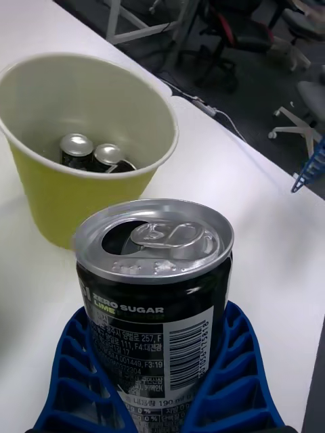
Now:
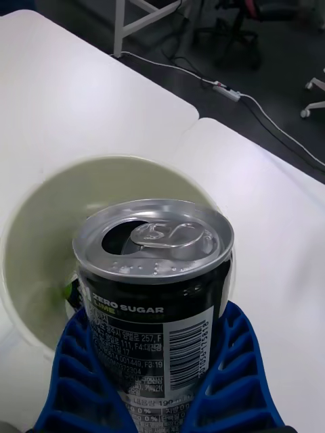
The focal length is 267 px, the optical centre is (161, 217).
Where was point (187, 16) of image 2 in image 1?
[174, 39]
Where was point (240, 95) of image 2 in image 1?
[216, 111]
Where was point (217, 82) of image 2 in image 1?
[196, 97]
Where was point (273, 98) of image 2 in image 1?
[245, 118]
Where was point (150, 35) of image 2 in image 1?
[139, 48]
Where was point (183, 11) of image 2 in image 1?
[171, 34]
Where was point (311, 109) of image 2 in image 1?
[277, 132]
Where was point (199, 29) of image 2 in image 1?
[184, 51]
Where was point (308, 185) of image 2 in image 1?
[260, 159]
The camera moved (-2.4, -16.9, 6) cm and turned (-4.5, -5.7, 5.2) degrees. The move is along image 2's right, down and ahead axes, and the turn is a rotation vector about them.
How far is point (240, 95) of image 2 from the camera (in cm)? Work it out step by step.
Match in image 1: (216, 111)
Lens distortion: small
Without the rotation = (216, 111) rotated by (4.5, 5.7, -5.2) degrees = (235, 77)
Disparity in y = 77 - 95 = -18 px
Pixels from centre = 77 - 217 = -140 px
Depth = (focal length * move down - pixels from centre * move ahead) / disparity = (267 * (-16.9) - (-140) * 6) / (-18) = (-4512.3 - (-840)) / (-18) = -3672.3 / (-18) = 204.0 cm
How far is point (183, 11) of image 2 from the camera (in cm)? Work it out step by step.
Match in image 1: (171, 34)
Lens distortion: too large to triangulate
Estimated depth: about 248.8 cm
